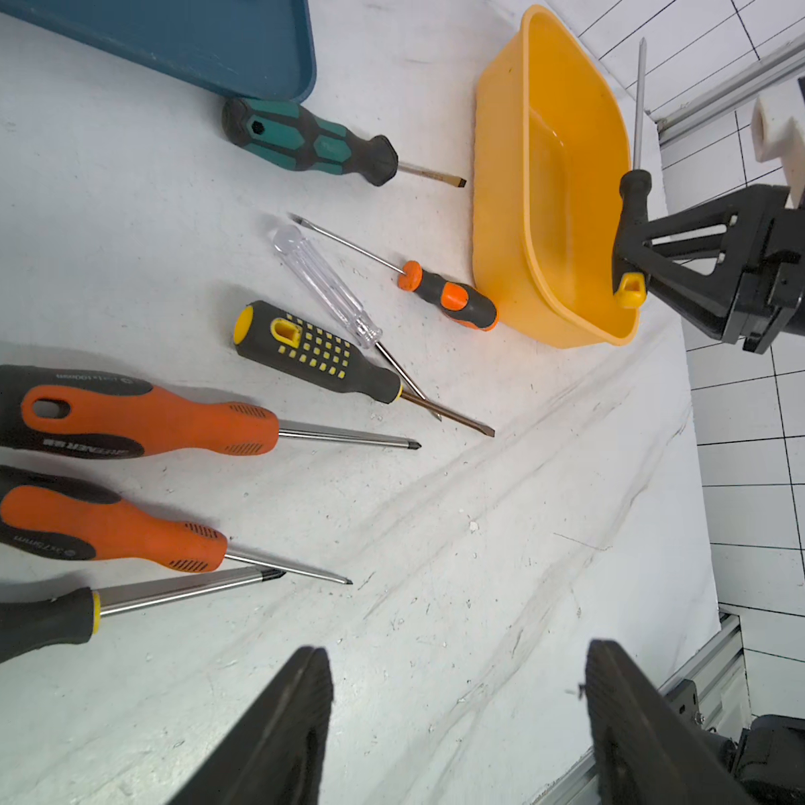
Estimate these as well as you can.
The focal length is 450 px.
### The stubby black-yellow screwdriver at (283, 342) is to the right of the end effector, true? Answer in JSON.
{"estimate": false}

### Tell me whether the stubby black-yellow screwdriver at (283, 342) is above or below the gripper axis in the wrist view, and how far. In cm, please. Answer in JSON. Count up as positive.
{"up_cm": 1.7}

### How far to go forward till I'm level with the orange-black screwdriver at (68, 412), in cm? Answer in JSON.
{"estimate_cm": 7.4}

